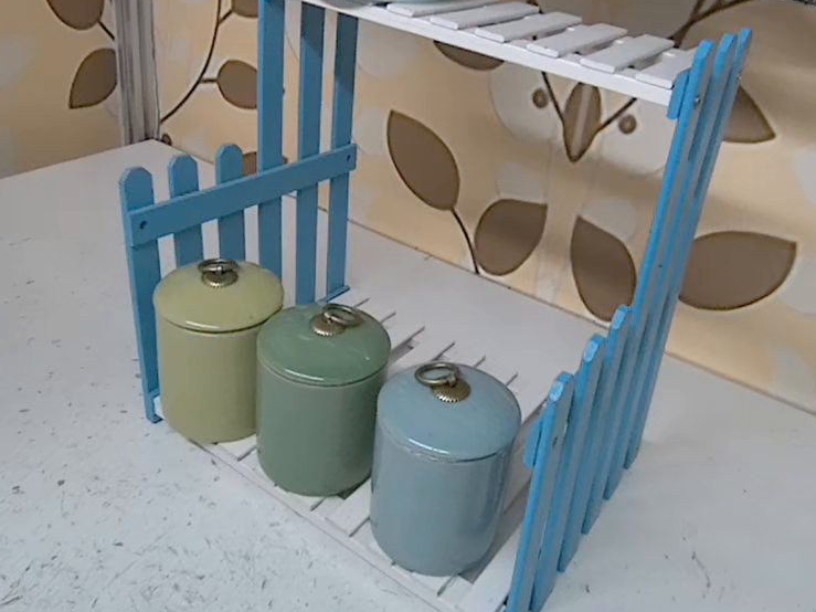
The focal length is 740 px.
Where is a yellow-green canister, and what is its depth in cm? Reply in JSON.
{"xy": [215, 302], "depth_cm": 45.7}
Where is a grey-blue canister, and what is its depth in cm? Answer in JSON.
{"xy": [444, 412], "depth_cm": 39.4}
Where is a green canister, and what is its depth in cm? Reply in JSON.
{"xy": [318, 347], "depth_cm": 43.3}
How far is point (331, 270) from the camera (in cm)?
65.2
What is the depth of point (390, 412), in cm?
39.4
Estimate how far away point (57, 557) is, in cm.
42.5
